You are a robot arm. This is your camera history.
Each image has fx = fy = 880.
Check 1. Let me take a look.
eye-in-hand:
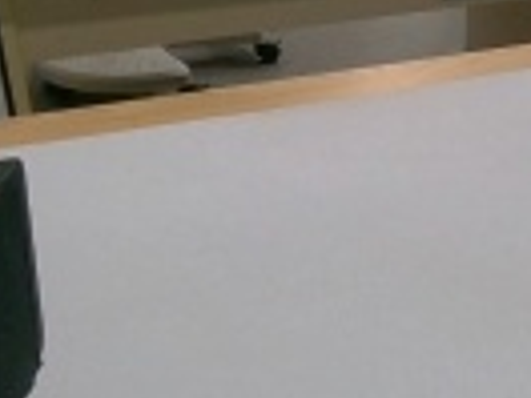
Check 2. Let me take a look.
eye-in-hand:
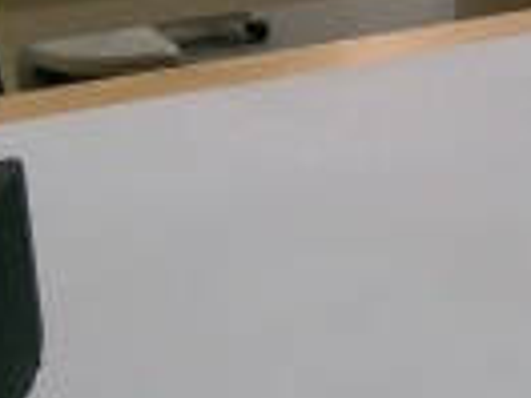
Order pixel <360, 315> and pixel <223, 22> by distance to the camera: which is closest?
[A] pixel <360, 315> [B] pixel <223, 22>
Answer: A
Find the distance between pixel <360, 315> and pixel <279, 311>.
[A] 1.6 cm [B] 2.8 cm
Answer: B
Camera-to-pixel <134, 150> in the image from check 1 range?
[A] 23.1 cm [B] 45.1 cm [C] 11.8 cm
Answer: B
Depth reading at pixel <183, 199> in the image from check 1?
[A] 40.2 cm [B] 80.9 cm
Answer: A
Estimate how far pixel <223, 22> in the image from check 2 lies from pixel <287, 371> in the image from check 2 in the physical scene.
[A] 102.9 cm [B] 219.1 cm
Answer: B
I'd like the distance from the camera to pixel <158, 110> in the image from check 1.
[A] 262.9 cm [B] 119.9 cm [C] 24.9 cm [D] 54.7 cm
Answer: D
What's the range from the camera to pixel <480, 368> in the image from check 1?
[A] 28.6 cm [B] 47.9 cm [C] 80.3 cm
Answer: A
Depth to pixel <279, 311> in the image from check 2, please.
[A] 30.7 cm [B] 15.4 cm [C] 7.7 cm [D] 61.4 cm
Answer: A
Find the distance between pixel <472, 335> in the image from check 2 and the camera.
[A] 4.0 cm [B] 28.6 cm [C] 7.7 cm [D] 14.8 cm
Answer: B
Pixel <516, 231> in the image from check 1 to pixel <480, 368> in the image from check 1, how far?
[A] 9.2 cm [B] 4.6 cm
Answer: A
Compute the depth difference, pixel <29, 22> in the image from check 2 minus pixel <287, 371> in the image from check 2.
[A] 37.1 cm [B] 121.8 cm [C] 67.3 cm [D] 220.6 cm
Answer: B
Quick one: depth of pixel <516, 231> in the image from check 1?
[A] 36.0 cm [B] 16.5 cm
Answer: A
